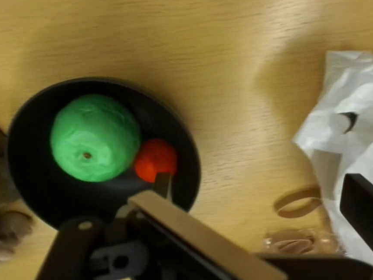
(1) The green round fruit near (92, 141) and the spot at pixel (145, 258): which is further from the camera? Reply in plain English.
Solution: Between the green round fruit near (92, 141) and the spot at pixel (145, 258), the one lying at greater depth is the green round fruit near (92, 141).
(2) Estimate the distance between the camera and the smaller red ball near (157, 157). [centimeters] Reply in plain English.
Solution: Seen from the camera, the smaller red ball near (157, 157) lies at a depth of 29.9cm.
(3) Depth estimate for the black bowl near (92, 198), please. [centimeters] Reply in plain English.
Solution: In this image, the depth of the black bowl near (92, 198) is roughly 35.0cm.
(4) Compare the depth of the spot at pixel (100, 185) and the spot at pixel (260, 2). Which is farther? Reply in plain English.
Solution: Of the spot at pixel (100, 185) and the spot at pixel (260, 2), the one farther from the camera is the spot at pixel (100, 185).
